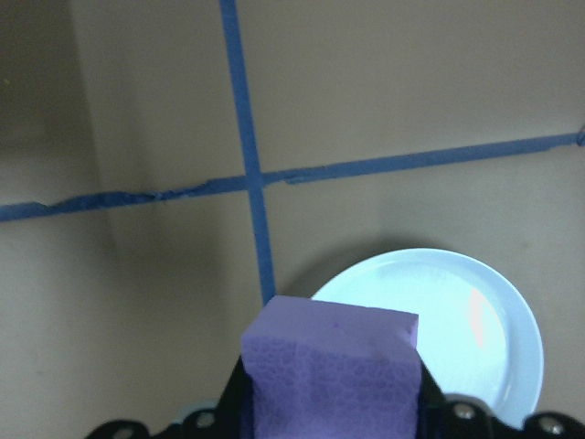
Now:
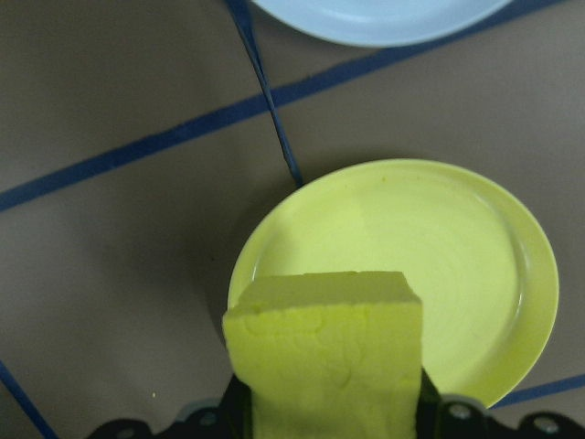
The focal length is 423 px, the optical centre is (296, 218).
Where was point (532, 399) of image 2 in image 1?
out of view
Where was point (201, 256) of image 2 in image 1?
out of view
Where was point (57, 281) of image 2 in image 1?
out of view
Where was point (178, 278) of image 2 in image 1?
out of view
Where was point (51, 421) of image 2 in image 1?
out of view
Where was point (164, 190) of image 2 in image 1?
out of view
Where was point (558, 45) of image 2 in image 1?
out of view
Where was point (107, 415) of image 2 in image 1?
out of view
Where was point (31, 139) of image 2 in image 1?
out of view
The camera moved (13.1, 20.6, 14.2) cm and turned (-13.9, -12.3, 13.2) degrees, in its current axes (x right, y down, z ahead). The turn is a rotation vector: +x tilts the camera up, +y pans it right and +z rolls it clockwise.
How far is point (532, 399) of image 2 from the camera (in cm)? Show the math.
In image 1: out of view, so can't triangulate
Depth: about 29.3 cm
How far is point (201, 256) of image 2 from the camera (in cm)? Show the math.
In image 1: out of view, so can't triangulate
Depth: about 25.6 cm
